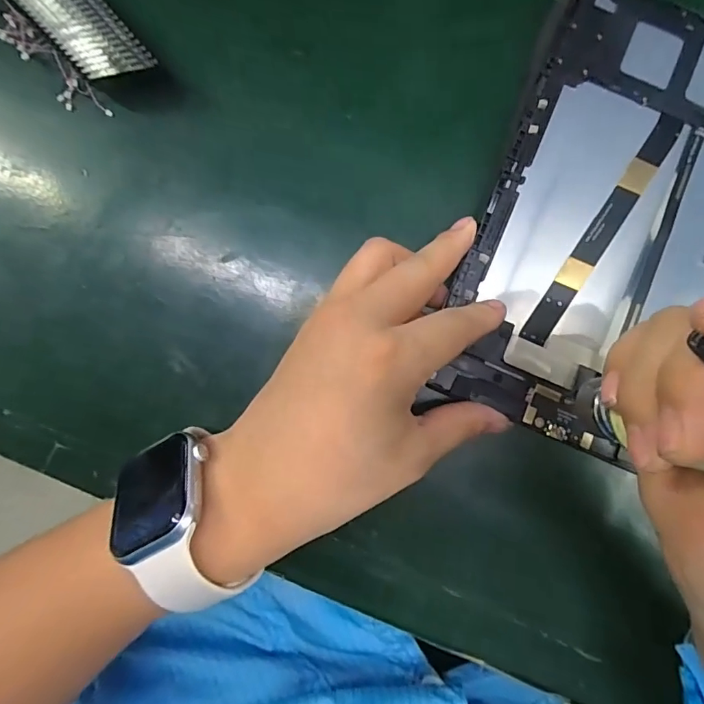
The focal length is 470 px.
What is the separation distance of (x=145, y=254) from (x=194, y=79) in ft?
0.327

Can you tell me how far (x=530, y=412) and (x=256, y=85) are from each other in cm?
22.8

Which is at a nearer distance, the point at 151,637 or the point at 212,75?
the point at 212,75

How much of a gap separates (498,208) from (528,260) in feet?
0.102

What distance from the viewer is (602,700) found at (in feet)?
0.831

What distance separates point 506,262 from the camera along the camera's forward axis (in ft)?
0.772

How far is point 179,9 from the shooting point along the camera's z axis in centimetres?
23.8

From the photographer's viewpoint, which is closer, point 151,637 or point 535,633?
point 535,633

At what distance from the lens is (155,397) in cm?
24.6

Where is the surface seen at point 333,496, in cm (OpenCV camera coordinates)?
(-0.7, 5.6, 18.9)

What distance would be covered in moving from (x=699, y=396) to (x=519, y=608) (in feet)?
0.581

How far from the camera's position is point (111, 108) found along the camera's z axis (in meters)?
0.248

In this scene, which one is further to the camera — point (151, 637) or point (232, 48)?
point (151, 637)

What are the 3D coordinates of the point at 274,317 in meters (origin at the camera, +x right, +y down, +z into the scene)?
(-0.042, -0.020, 0.256)

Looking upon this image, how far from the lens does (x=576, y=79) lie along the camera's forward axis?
0.232 m

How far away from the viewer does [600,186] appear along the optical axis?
235mm

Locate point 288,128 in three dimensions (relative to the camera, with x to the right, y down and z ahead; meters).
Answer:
(-0.035, -0.124, 0.249)

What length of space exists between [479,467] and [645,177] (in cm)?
18.0

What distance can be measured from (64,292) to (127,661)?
0.730 ft

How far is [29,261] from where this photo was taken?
0.248 meters

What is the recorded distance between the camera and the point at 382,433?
0.187 meters
